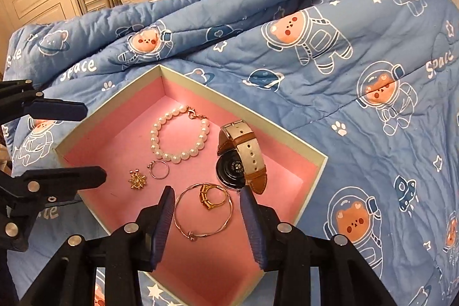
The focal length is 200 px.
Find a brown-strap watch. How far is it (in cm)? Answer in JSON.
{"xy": [237, 136], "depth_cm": 13.9}
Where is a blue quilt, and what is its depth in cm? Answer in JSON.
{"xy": [306, 33], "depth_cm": 18.2}
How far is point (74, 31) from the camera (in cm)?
21.5
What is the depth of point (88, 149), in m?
0.186
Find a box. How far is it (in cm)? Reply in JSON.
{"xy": [211, 274], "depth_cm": 13.5}
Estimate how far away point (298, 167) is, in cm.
17.2
